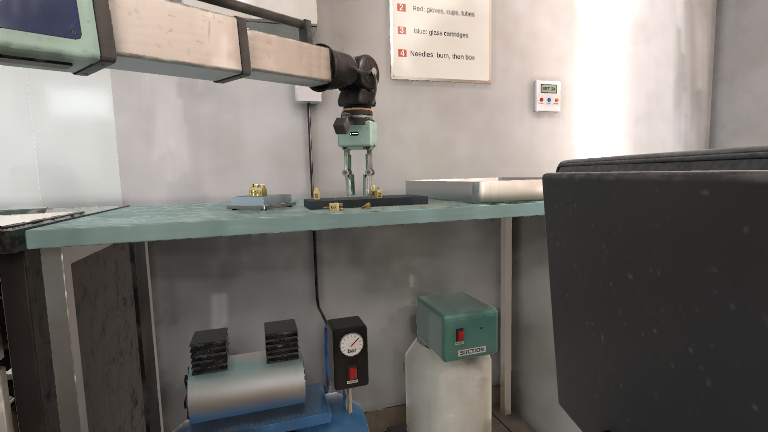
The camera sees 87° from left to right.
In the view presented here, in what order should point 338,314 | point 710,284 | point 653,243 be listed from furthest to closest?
point 338,314 → point 653,243 → point 710,284

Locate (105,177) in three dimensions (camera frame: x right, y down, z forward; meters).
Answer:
(-0.814, -0.113, 1.192)

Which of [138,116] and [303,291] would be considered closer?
[138,116]

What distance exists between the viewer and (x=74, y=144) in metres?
1.162

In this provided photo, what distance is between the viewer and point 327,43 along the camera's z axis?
135.1 centimetres

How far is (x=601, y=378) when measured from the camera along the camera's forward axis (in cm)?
54.6

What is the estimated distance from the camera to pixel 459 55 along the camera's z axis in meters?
1.488

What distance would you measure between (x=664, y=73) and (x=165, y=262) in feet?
7.005

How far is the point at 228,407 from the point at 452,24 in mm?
1393

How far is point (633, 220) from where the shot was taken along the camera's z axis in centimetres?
44.1

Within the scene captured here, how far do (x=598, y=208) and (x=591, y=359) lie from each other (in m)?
0.219

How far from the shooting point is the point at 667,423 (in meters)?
0.425

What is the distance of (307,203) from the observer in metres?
0.897

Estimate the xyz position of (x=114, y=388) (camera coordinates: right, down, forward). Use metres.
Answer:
(-0.684, 0.438, 1.035)

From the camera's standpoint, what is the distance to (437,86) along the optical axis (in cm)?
148.2

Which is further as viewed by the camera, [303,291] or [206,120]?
[303,291]

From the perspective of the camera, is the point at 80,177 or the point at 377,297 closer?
the point at 80,177

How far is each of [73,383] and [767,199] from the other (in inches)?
37.22

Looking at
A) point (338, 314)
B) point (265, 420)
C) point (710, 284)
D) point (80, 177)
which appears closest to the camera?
point (710, 284)

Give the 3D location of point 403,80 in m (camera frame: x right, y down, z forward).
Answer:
(0.069, -0.479, 1.441)

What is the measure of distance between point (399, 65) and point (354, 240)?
632mm

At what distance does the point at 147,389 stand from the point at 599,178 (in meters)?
1.322

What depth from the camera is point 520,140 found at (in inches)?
63.32
